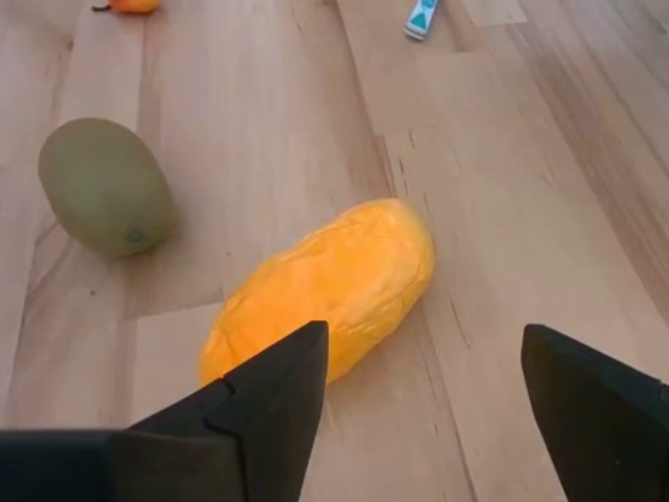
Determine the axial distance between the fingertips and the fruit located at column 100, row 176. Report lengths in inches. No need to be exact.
approximately 4 in
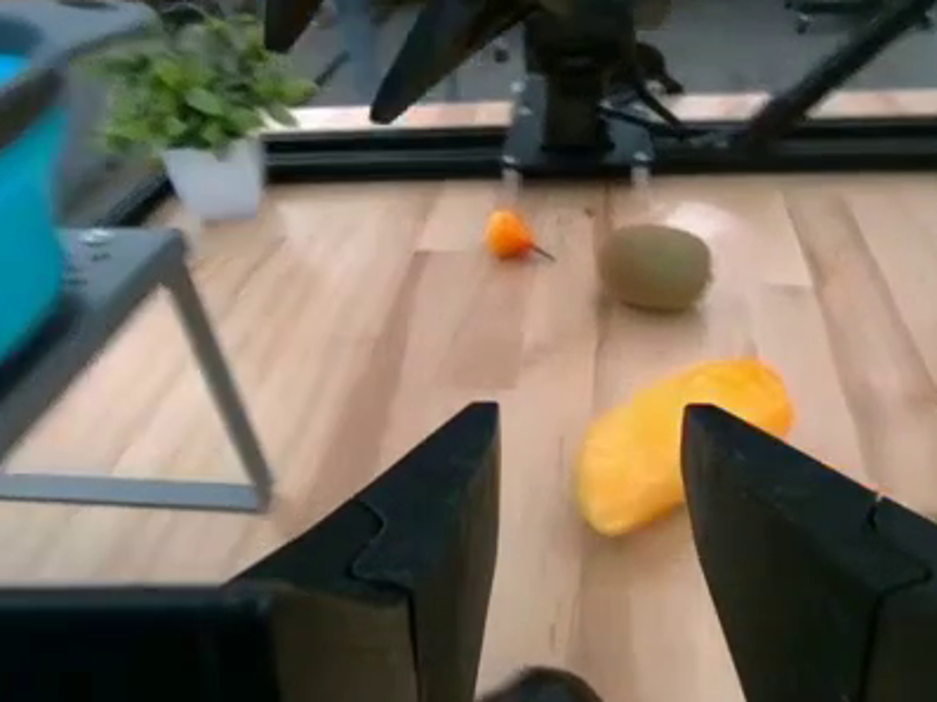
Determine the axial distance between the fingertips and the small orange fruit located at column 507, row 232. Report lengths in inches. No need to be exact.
approximately 17 in
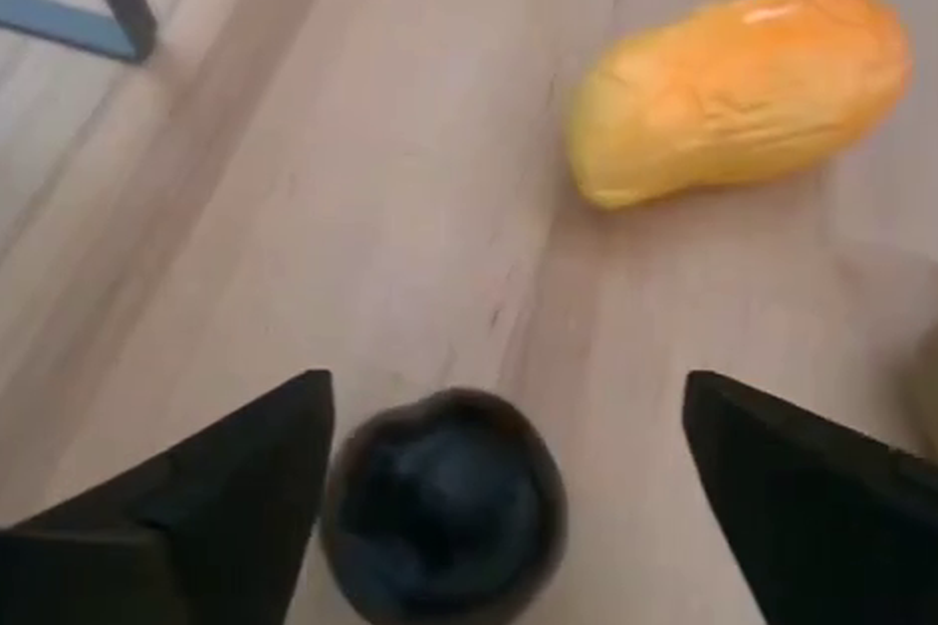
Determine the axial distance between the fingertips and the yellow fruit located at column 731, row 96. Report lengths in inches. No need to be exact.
approximately 4 in
